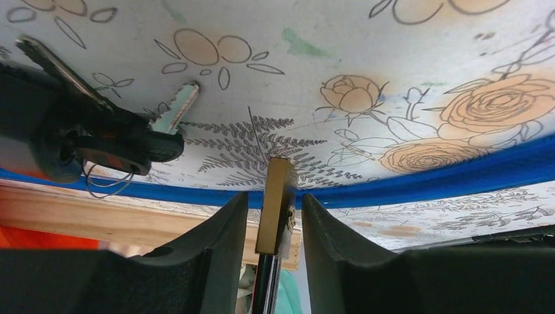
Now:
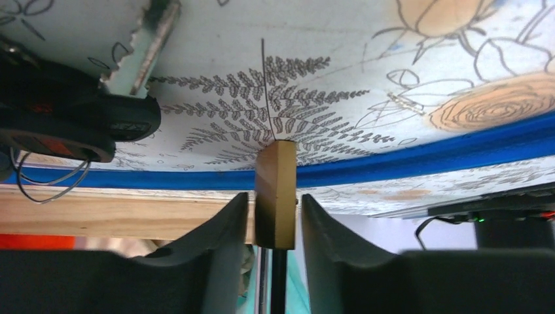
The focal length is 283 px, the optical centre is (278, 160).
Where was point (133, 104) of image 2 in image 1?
[166, 138]
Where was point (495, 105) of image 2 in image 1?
[423, 157]
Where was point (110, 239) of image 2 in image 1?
[130, 246]
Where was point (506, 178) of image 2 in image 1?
[481, 221]
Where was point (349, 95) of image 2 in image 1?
[314, 142]
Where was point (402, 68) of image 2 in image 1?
[342, 128]
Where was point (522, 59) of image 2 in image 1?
[419, 129]
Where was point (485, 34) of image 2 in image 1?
[384, 114]
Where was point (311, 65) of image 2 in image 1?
[282, 122]
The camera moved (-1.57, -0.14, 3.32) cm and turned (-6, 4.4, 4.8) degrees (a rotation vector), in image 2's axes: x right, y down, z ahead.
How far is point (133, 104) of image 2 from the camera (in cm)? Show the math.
Same point in image 1: (166, 138)
Lens distortion: small
Without the rotation = (166, 138) rotated by (6, -4.4, -4.8) degrees = (136, 117)
Disparity in y = 117 - 104 = 13 px
Pixels from centre = 117 - 160 = -43 px
Depth = (focal length * move down - pixels from centre * move ahead) / disparity = (283 * (-0.14) - (-43) * 3.32) / 13 = (-39.62 - (-142.76)) / 13 = 103.14 / 13 = 7.9 cm
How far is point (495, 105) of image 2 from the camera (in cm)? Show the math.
Same point in image 1: (423, 157)
Lens distortion: small
Without the rotation = (423, 157) rotated by (6, -4.4, -4.8) degrees = (396, 117)
Disparity in x = 396 - 495 = -99 px
Pixels from centre = 396 - 278 = 118 px
Depth = (focal length * move right - pixels from centre * move ahead) / disparity = (283 * (-1.57) - 118 * 3.32) / (-99) = (-444.31 - 391.76) / (-99) = -836.07 / (-99) = 8.4 cm
